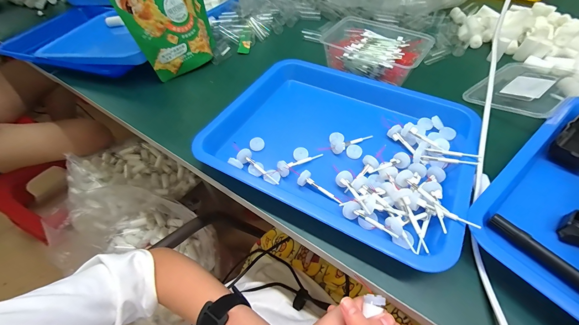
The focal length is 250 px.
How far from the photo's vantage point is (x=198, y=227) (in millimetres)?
448

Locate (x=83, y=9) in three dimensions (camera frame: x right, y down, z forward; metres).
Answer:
(-0.559, -0.415, 0.685)

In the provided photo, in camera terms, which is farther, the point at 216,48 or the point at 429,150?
the point at 216,48

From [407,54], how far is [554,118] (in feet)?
0.718

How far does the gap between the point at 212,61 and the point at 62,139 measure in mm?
599

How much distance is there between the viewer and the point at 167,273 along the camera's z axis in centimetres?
33.1

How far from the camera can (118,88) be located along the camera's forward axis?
1.614 ft

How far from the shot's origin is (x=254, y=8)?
631 millimetres

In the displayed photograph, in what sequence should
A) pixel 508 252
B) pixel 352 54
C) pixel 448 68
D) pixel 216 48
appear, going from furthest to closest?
pixel 216 48 > pixel 448 68 > pixel 352 54 > pixel 508 252

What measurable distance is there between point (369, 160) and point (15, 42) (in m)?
0.799

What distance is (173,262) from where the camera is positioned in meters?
0.344

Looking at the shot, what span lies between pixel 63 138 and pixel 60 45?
333 millimetres

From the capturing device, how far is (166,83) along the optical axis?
0.490m

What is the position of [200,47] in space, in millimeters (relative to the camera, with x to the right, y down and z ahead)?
(-173, -223, 491)

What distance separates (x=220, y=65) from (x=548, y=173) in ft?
1.818

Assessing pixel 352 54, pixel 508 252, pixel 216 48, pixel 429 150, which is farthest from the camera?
pixel 216 48

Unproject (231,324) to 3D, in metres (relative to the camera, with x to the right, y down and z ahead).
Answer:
(-0.060, 0.168, 0.261)

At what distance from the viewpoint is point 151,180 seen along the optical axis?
83.3 cm

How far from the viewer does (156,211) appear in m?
0.738

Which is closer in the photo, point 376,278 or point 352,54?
point 376,278

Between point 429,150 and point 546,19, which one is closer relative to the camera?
point 429,150

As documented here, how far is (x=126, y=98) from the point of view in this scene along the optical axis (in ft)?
1.599

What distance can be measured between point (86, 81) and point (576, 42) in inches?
36.23
